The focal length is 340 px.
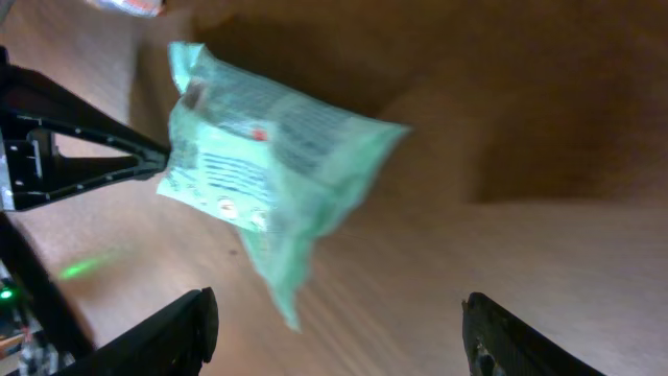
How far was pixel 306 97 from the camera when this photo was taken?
0.144 m

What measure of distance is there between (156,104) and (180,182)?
2.79 inches

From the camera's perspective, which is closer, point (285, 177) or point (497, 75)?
point (497, 75)

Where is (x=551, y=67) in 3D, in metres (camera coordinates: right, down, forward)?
(0.065, -0.035, 0.099)

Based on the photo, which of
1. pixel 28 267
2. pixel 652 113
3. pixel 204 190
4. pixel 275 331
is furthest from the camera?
pixel 28 267

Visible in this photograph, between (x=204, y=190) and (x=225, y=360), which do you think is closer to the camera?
(x=204, y=190)

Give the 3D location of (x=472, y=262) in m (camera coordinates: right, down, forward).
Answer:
(0.052, 0.028, 0.125)

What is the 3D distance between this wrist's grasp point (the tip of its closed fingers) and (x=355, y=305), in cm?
7.0

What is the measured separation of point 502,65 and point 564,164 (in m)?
0.036

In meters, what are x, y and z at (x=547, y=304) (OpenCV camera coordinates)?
(0.074, 0.040, 0.114)

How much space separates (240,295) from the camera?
20.8 cm

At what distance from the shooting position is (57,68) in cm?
27.4

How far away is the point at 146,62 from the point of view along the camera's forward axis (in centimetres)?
20.7

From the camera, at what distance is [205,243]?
217 millimetres

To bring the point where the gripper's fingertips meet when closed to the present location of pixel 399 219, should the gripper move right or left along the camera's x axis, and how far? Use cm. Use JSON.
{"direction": "right", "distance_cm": 2.8}

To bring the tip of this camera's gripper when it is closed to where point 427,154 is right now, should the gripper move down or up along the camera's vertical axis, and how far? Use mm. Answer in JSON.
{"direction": "up", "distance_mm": 47}

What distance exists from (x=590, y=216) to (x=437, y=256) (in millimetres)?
51

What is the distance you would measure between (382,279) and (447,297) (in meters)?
0.028

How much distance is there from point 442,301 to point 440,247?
23 millimetres

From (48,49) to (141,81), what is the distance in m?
0.135

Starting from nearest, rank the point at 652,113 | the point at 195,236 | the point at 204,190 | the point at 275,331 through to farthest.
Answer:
the point at 652,113, the point at 204,190, the point at 275,331, the point at 195,236

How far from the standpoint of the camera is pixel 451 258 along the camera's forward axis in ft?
0.425

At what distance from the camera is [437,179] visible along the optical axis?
12.5 cm

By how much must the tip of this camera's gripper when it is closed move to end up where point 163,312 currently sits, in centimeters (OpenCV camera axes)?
(-3.9, -0.6, -1.7)

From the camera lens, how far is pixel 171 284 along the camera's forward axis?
0.254 meters

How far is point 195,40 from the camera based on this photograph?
178mm

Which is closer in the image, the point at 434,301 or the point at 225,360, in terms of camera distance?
the point at 434,301
